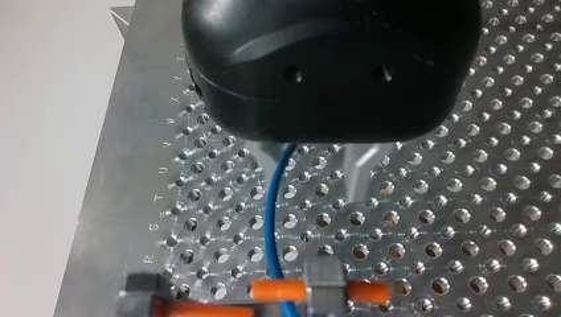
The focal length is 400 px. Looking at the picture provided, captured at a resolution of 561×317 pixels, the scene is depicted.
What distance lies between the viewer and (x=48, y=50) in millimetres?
348

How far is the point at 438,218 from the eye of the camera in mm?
235

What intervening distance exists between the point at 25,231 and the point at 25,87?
0.132 meters

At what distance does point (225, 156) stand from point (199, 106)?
0.049 meters

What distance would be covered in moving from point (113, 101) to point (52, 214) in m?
0.091

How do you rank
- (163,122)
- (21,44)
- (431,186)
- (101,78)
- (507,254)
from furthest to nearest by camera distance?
1. (21,44)
2. (101,78)
3. (163,122)
4. (431,186)
5. (507,254)

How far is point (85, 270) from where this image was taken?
235 mm

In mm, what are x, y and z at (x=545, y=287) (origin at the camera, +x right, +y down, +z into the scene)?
(138, 63, 212)

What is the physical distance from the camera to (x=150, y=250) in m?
0.238

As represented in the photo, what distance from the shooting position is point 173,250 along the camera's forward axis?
0.777 feet

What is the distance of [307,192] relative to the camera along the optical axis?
0.819ft

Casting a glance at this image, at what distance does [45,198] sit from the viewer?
0.271 metres

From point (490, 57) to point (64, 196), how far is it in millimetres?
314

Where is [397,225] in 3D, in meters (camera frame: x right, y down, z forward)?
(0.066, 0.034, 0.235)

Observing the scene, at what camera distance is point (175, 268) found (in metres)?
0.231

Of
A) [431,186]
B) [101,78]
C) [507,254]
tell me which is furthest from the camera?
[101,78]

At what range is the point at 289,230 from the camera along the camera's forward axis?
23.8 centimetres

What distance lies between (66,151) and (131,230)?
3.59 inches

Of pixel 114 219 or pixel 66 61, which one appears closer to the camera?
pixel 114 219

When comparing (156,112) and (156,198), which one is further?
(156,112)

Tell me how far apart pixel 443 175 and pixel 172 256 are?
17.1cm

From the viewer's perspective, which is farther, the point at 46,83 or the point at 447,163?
the point at 46,83

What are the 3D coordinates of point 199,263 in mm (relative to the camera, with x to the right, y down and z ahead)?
(-49, 55, 231)
